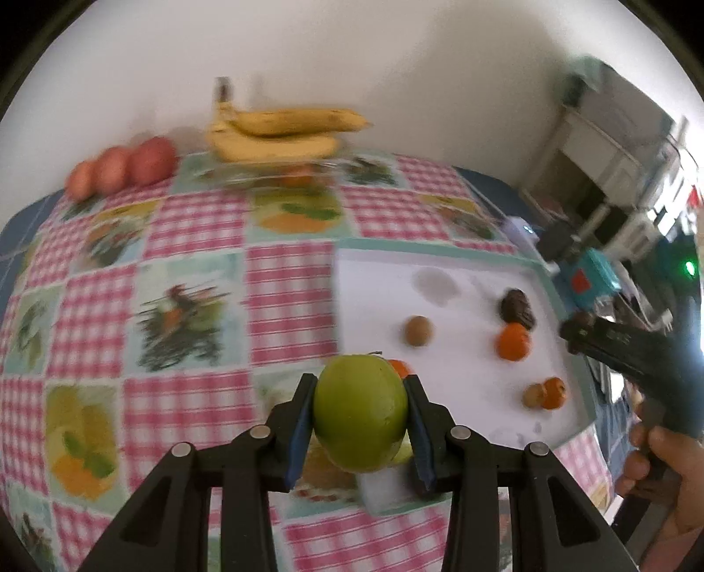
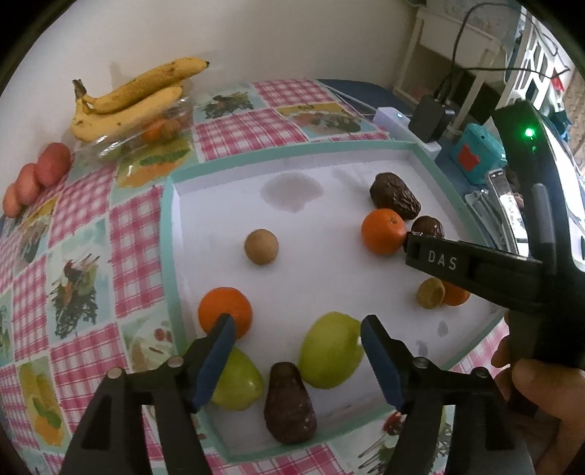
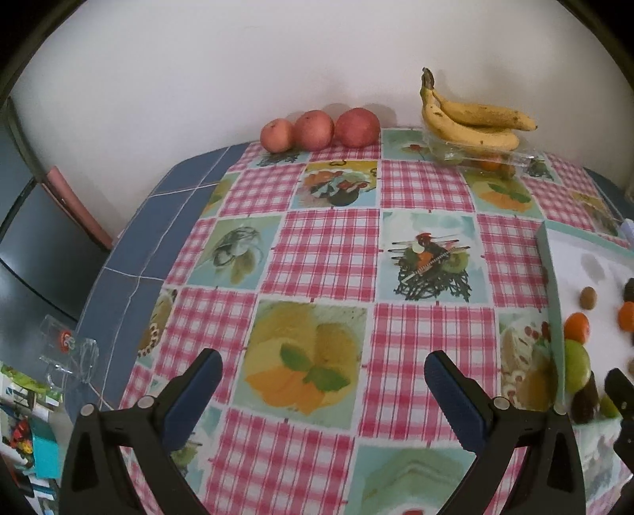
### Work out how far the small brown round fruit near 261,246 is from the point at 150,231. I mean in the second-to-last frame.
11.6 cm

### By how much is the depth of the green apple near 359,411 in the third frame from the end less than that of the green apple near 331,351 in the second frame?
2.6 cm

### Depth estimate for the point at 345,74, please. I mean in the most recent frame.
33.2 cm

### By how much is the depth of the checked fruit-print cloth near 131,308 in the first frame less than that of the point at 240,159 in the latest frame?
25.5 cm

